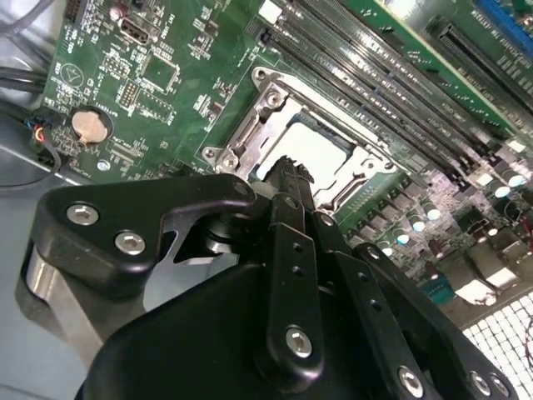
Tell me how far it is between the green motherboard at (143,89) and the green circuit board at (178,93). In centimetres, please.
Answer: That's roughly 1.9 cm.
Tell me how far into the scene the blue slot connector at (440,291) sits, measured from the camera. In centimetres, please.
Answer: Looks like 24.9 cm.
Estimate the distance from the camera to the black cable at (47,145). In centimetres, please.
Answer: 18.3 cm, roughly.
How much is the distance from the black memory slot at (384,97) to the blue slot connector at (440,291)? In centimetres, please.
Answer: That's roughly 16.1 cm.
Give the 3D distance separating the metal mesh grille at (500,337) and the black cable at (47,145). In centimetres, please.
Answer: roughly 29.8 cm
